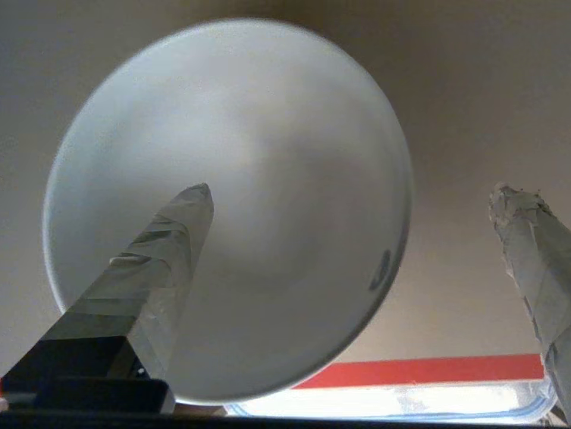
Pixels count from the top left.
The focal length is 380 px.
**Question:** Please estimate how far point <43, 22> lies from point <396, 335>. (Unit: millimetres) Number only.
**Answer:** 265

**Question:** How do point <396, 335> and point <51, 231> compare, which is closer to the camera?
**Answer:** point <51, 231>

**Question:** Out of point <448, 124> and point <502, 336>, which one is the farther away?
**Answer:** point <448, 124>

